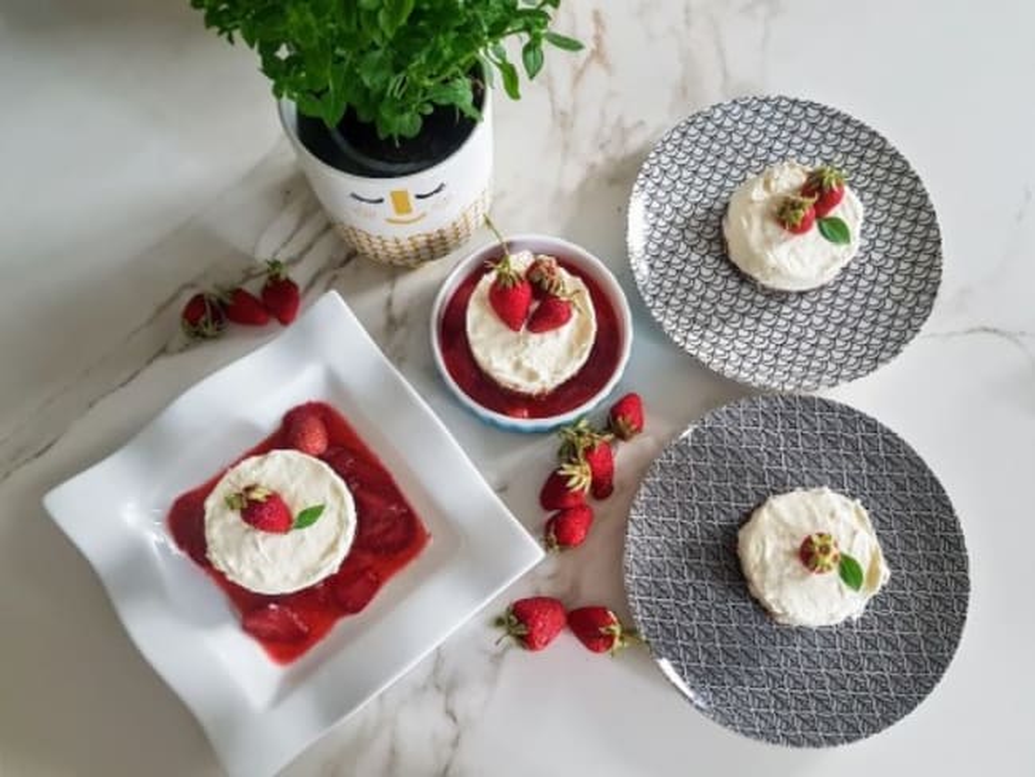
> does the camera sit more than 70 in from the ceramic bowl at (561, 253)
nope
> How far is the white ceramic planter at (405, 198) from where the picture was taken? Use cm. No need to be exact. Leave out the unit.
100
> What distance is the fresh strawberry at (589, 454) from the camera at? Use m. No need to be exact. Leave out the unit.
1.05
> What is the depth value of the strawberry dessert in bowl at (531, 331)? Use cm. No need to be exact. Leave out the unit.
105
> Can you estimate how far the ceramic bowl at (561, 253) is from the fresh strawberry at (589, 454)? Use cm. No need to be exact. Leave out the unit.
13
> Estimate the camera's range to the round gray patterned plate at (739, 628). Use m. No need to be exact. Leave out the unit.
1.04
